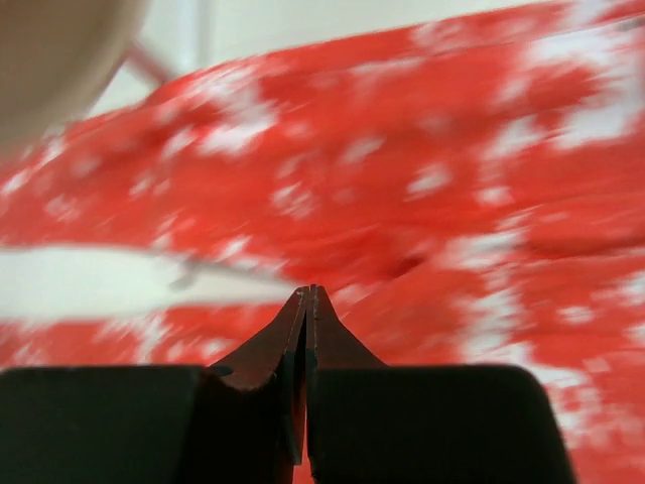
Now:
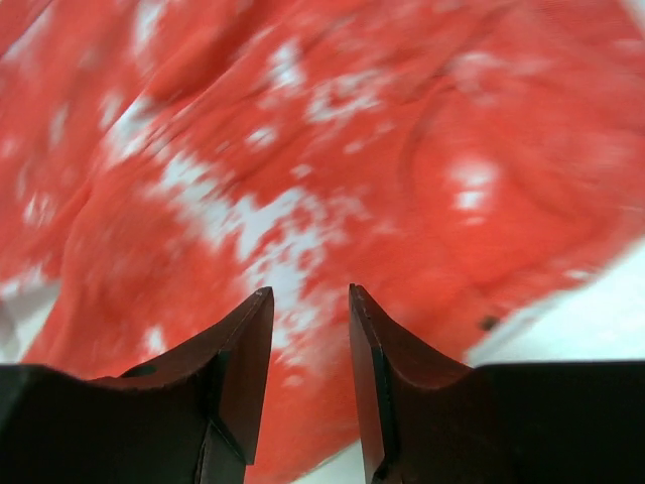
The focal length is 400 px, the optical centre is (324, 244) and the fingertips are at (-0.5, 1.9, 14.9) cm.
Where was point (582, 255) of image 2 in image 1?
out of view
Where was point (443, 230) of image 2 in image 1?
out of view
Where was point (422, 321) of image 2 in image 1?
out of view
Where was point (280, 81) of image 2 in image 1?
[624, 290]
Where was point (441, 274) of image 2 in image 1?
out of view
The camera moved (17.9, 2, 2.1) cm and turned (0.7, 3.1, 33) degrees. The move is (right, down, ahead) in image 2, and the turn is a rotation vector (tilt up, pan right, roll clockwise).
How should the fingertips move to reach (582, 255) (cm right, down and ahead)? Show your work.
In image 1: out of view, so can't triangulate
Depth ≈ 17.6 cm
Right of the camera = (x − centre x) × depth ÷ focal length = (582 − 324) × 17.6 ÷ 400 = 11.4 cm
Down from the camera = (y − centre y) × depth ÷ focal length = (255 − 244) × 17.6 ÷ 400 = 0.5 cm
Offset = (right, down, depth) − fingertips = (11.4, 0.5, 17.6) − (-0.5, 1.9, 14.9) = (11.9, -1.4, 2.7) cm
If I closed now, would that point be between the fingertips? no
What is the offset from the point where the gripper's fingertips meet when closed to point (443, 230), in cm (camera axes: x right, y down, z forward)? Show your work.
In image 1: out of view, so can't triangulate
Depth ≈ 19.1 cm
Right of the camera = (x − centre x) × depth ÷ focal length = (443 − 324) × 19.1 ÷ 400 = 5.7 cm
Down from the camera = (y − centre y) × depth ÷ focal length = (230 − 244) × 19.1 ÷ 400 = -0.7 cm
Offset = (right, down, depth) − fingertips = (5.7, -0.7, 19.1) − (-0.5, 1.9, 14.9) = (6.2, -2.6, 4.2) cm
If I closed now, would that point be between the fingertips? no
